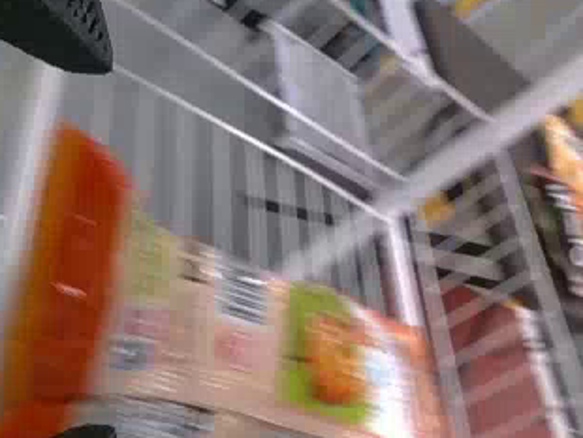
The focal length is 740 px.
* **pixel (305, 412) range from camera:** 260 mm.
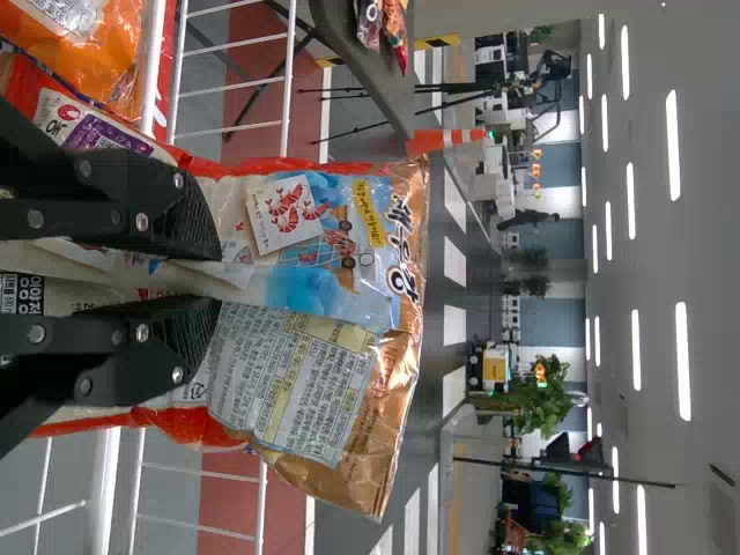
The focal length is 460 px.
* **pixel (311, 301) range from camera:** 175 mm.
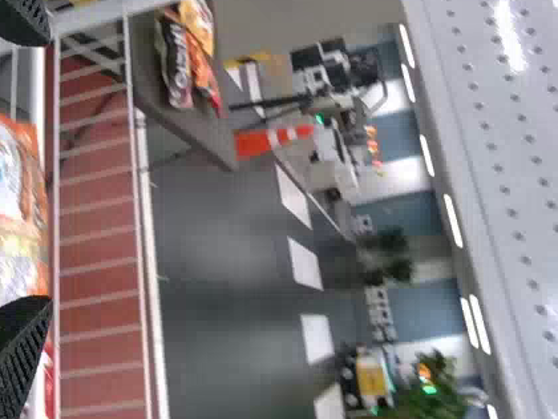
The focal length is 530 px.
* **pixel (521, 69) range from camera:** 377 mm.
